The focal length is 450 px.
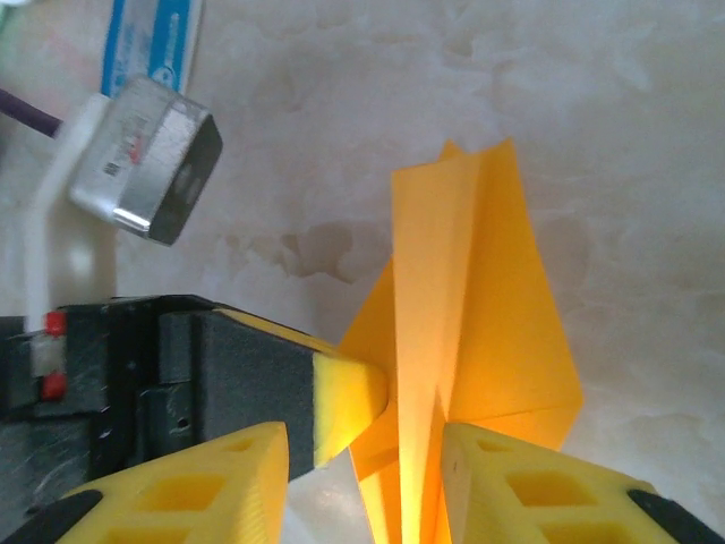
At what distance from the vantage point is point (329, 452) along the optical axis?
134mm

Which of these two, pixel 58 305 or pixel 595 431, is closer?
pixel 58 305

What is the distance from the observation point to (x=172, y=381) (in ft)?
0.416

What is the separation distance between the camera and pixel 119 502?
6.1cm

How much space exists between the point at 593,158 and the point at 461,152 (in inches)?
1.96

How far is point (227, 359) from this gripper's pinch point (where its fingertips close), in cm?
5.4

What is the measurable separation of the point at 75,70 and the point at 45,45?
5.2cm

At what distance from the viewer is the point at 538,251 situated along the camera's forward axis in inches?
6.62

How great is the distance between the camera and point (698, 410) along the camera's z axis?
5.58 inches

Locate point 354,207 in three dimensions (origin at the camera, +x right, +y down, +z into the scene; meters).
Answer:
(-0.004, -0.032, 0.206)

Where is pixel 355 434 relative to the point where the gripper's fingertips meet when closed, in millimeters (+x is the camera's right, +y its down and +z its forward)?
(-3, 16, 51)

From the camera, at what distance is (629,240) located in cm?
15.6

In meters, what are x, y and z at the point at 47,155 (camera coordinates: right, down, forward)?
(-0.233, -0.089, 0.325)

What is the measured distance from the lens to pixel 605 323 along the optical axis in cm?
15.6

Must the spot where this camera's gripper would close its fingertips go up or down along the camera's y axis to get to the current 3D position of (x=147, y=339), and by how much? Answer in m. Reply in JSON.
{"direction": "up", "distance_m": 0.018}

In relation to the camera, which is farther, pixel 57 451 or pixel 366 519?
pixel 366 519

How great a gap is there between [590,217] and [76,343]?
165mm

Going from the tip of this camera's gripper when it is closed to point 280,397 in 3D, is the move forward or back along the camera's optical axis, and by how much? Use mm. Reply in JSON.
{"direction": "forward", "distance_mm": 37}

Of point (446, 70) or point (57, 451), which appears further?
point (446, 70)

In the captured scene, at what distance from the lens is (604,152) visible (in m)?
0.162

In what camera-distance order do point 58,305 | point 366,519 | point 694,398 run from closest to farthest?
point 58,305
point 694,398
point 366,519

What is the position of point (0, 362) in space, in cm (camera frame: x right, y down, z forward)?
(-8.9, 2.1, 10.8)

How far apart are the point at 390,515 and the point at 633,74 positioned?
18.1 cm

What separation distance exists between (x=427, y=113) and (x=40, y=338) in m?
0.164

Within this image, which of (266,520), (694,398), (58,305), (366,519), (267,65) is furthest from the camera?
(267,65)

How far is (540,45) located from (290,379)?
16.1cm

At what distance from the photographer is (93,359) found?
0.329ft
